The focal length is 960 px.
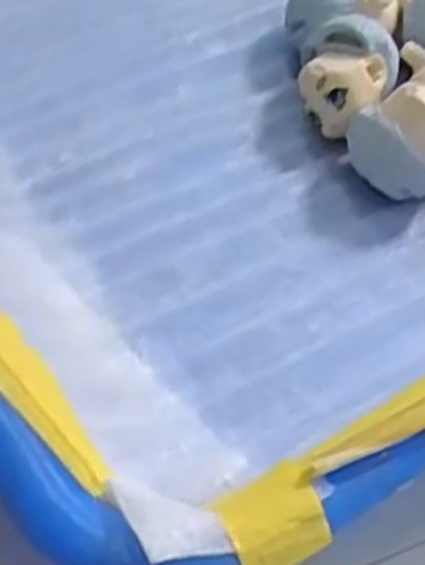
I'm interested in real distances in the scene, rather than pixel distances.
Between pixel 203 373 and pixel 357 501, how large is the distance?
0.05 m

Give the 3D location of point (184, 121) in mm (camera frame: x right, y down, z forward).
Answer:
(-7, -39, 241)

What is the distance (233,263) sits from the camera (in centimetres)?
20.9

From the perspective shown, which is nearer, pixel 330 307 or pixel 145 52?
pixel 330 307

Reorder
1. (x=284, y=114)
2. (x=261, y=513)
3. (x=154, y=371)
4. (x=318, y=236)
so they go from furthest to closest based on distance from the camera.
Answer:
(x=284, y=114), (x=318, y=236), (x=154, y=371), (x=261, y=513)

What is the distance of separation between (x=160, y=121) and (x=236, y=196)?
0.093 ft

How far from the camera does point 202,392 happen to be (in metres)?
0.19

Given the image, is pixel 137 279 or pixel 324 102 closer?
pixel 137 279

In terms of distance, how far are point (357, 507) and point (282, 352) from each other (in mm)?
53

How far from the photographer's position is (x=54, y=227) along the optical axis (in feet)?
0.70

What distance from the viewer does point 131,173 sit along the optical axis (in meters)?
0.22

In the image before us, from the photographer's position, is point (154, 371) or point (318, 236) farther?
point (318, 236)

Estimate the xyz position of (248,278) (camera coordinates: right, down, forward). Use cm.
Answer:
(0.8, -0.1, 20.7)

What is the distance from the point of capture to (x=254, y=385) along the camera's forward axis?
19.0cm

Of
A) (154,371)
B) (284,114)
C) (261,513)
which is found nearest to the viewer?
(261,513)

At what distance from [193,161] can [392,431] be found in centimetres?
10.1

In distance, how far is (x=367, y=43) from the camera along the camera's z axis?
22.8cm

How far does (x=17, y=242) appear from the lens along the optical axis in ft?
0.68

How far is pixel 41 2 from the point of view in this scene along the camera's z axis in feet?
0.91

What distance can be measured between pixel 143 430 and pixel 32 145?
0.08 meters

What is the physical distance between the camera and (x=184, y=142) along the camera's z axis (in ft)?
0.76

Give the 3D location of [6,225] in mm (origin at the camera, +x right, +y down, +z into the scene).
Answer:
(-44, -12, 210)
